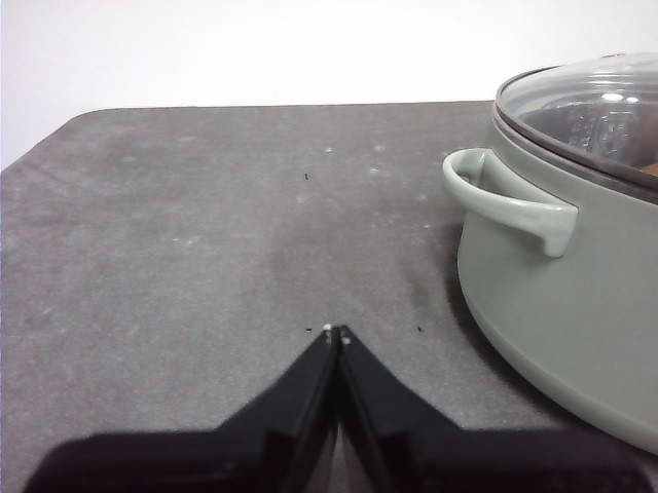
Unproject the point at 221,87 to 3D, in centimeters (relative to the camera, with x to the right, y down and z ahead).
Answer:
(-17.7, -24.6, 71.9)

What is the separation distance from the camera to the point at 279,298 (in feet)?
1.102

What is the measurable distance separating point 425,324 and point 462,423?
77 mm

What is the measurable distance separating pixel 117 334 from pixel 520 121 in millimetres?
270

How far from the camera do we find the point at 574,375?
218mm

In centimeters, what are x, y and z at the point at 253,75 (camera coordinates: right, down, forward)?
(-12.7, -26.3, 71.3)

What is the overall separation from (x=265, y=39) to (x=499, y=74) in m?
0.366

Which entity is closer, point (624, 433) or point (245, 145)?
point (624, 433)

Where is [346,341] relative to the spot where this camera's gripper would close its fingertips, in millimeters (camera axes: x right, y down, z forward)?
(3, -3, -14)

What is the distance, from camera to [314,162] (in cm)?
54.4

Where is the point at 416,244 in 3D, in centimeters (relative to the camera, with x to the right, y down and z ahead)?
(6.8, -0.2, 39.6)

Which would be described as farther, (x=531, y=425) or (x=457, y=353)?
(x=457, y=353)

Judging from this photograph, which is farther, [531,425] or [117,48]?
[117,48]

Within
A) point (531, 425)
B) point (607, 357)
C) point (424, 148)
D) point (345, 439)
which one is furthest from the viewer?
point (424, 148)

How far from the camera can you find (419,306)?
328 millimetres

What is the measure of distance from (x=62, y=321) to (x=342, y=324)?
0.188m

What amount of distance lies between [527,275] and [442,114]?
0.522 meters

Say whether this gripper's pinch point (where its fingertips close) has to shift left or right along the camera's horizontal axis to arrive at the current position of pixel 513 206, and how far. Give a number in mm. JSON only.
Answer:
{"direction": "right", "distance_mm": 74}

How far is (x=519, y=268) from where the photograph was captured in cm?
22.7

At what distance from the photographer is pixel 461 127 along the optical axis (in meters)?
0.645

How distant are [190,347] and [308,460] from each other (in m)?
0.230

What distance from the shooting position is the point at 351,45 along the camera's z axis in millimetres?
700

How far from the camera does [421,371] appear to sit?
27.9 centimetres

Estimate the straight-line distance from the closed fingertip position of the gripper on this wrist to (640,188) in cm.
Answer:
13.0

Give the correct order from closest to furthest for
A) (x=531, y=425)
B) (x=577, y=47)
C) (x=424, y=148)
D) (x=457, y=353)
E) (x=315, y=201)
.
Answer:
(x=531, y=425), (x=457, y=353), (x=315, y=201), (x=424, y=148), (x=577, y=47)

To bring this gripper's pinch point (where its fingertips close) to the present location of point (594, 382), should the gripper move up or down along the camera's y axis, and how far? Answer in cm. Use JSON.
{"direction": "down", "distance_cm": 3.4}

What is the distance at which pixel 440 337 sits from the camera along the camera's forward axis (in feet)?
0.993
